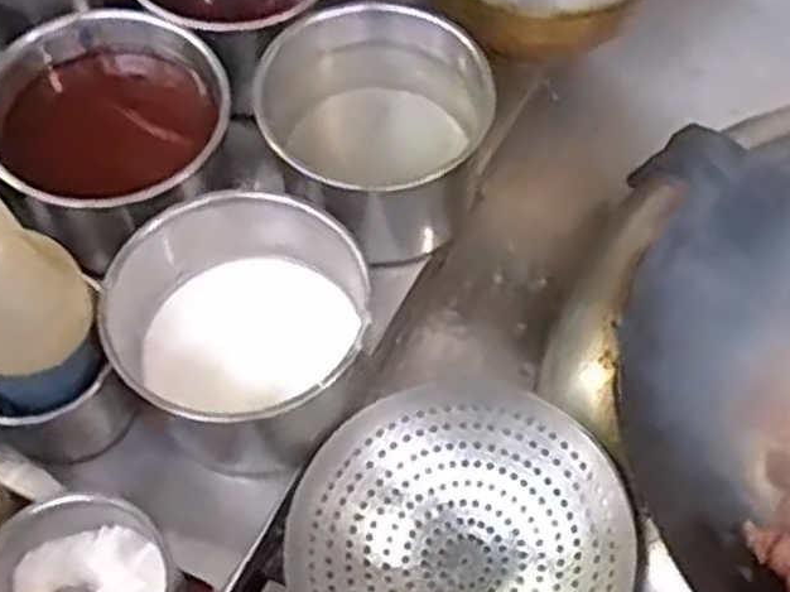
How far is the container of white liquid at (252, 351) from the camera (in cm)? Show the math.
Edges: (237, 191), (239, 476)
Actual size: about 20.3 cm
Size in the image = sqrt((239 - 237)^2 + (476 - 191)^2) = 285 px
Focal length: about 1010 px
Distance from the camera = focal length * actual size / size in the image = 1010 * 20.3 / 285 = 71.9 cm
